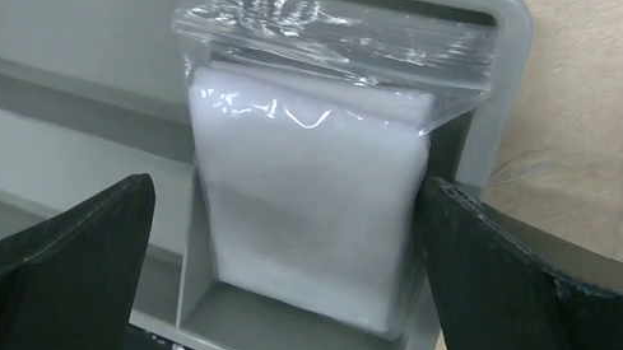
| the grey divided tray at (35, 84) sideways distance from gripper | 111 mm left. |
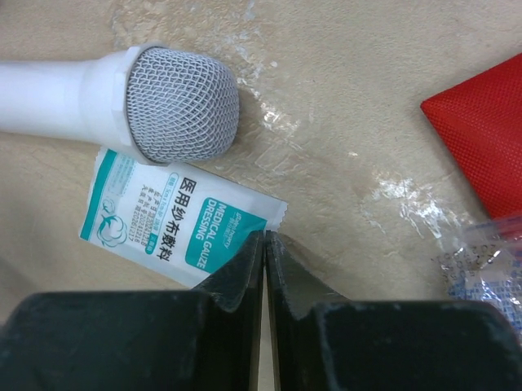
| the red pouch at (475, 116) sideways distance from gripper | 77 mm right. |
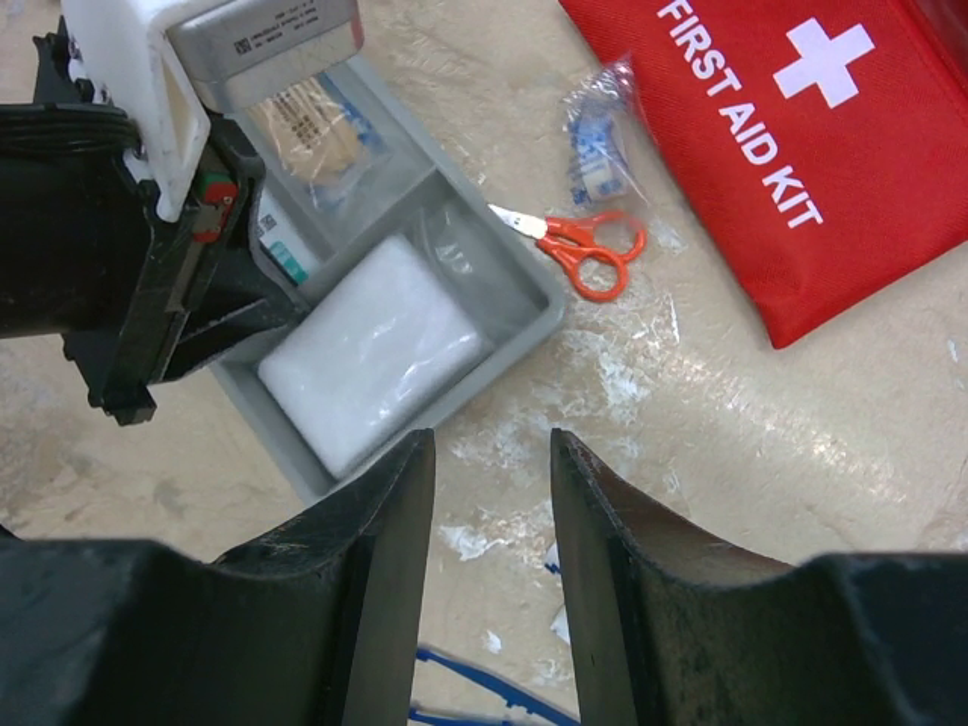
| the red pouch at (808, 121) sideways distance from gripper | 126 mm right. |
